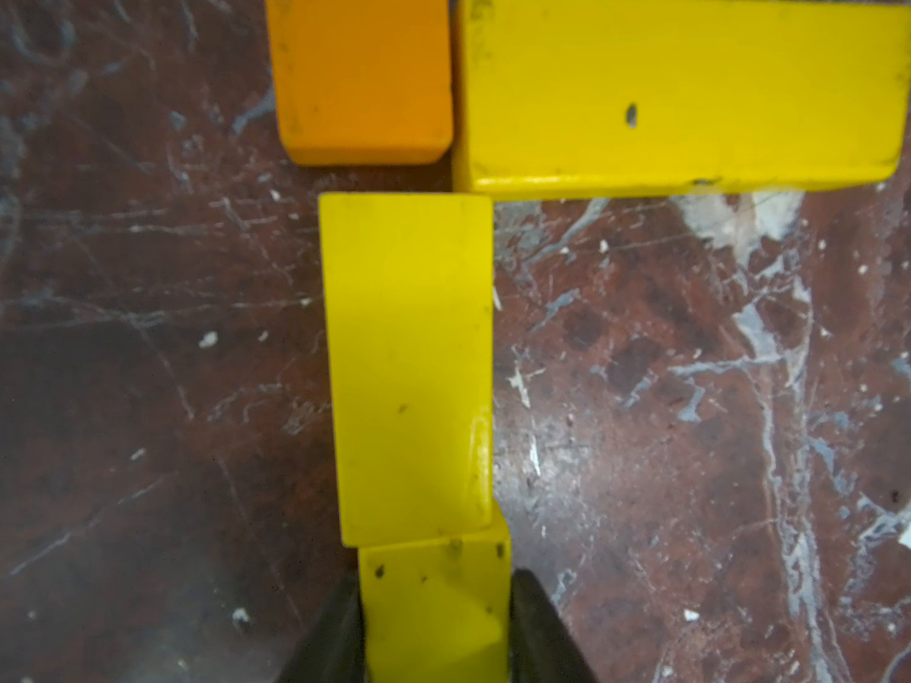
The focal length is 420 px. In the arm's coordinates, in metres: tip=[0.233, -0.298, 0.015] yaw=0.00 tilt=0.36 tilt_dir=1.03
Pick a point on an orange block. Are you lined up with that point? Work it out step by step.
Orange block: at (359, 40)
Spot straight below the gripper: (437, 593)
Gap right in the picture ≈ -0.015 m
Gap up in the picture ≈ 0.100 m
Picture right, in the arm's axes = (cos(yaw), sin(yaw)) = (cos(0.00), sin(0.00)) = (1.000, 0.000)
Picture up, in the arm's axes = (-sin(yaw), cos(yaw)) = (0.000, 1.000)
Move = gap right * picture right + gap up * picture up = -0.015 * (1.000, 0.000) + 0.100 * (0.000, 1.000) = (-0.015, 0.100) m
Target = tip + move = (0.233, -0.298) + (-0.015, 0.100) = (0.218, -0.198) m
Length of the move = sqrt((-0.015)^2 + 0.100^2) = 0.101 m
Lined up (within 0.02 m)? 0.101 >= 0.02, so no
